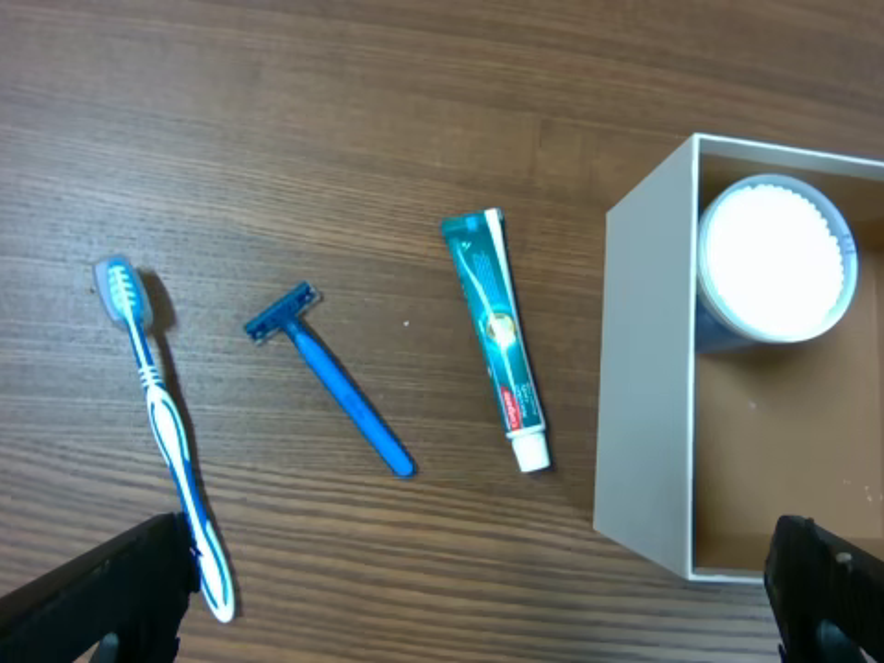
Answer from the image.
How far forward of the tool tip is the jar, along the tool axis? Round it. roughly 20 centimetres
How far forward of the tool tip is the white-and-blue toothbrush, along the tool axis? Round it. roughly 17 centimetres
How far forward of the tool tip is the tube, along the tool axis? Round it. roughly 21 centimetres
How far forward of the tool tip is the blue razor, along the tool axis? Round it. roughly 19 centimetres
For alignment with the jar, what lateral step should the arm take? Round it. 14 centimetres to the right
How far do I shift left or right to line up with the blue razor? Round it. 8 centimetres to the left
